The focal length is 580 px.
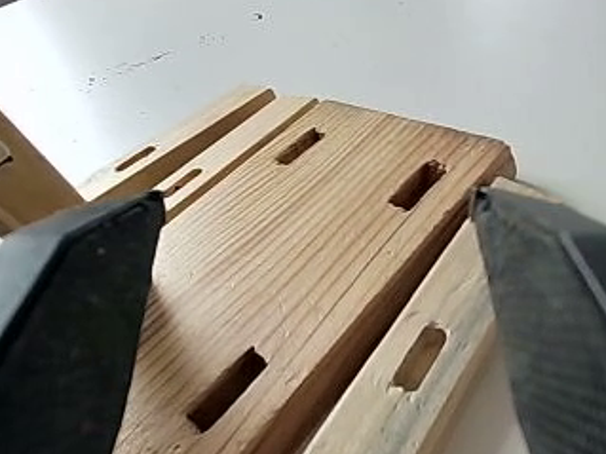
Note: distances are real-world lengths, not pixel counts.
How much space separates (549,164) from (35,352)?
284 millimetres

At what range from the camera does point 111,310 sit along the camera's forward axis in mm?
84

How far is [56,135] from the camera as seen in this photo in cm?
48.1

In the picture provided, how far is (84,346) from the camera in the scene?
0.08 meters

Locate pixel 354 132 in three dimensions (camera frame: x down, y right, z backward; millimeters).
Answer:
(-53, 28, -316)

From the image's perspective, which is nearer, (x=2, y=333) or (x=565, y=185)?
(x=2, y=333)

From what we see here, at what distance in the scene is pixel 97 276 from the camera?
80 mm

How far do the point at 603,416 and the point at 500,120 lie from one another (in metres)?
0.30

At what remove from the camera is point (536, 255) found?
0.07 meters

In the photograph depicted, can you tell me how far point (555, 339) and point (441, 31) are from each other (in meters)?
0.42

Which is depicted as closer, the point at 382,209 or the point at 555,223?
the point at 555,223

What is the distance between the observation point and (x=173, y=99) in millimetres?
475

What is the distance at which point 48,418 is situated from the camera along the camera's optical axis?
6.9cm

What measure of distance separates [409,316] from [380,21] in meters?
0.35

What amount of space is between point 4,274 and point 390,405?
0.15 m

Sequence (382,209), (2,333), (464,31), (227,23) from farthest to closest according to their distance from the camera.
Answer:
1. (227,23)
2. (464,31)
3. (382,209)
4. (2,333)

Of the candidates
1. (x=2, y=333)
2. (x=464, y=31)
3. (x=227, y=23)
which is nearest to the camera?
(x=2, y=333)

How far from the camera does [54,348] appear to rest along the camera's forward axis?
70mm

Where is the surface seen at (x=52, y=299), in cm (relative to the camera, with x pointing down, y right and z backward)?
(0.8, -2.9, -7.0)

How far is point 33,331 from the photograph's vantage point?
66 mm

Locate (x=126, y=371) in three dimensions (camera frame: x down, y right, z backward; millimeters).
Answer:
(21, -26, -89)

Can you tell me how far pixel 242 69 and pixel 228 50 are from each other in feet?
0.17
